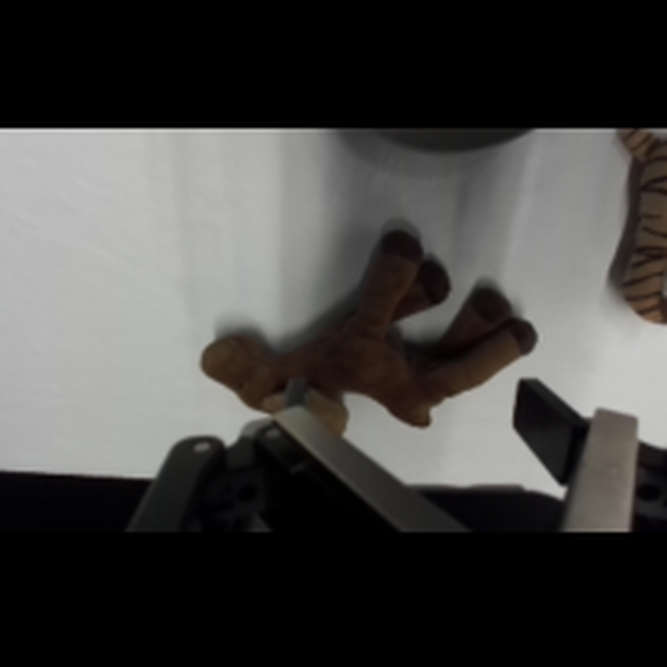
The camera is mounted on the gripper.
1. Find how much deeper the spot at pixel (27, 472) is than the deer seen at (383, 347) in this image.
11.1 cm
2. Give the depth of the spot at pixel (187, 194) relative to the camera.
28.7 cm
3. The spot at pixel (152, 338) is how far from the camera?
33.3 cm
4. Camera-to-spot at pixel (197, 181) range?
28.3 cm
